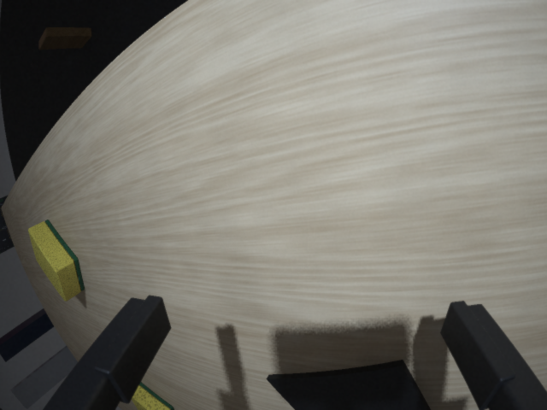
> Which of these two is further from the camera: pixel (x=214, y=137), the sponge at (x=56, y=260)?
the sponge at (x=56, y=260)
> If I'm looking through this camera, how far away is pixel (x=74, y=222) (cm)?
26.0cm
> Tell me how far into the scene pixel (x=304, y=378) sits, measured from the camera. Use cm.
16.2cm
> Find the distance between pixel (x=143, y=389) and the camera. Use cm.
36.1cm
